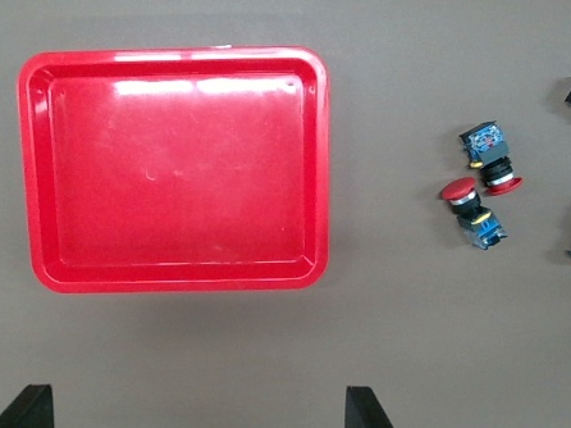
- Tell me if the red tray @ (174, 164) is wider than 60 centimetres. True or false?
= False.
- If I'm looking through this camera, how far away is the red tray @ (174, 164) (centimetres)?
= 56.4
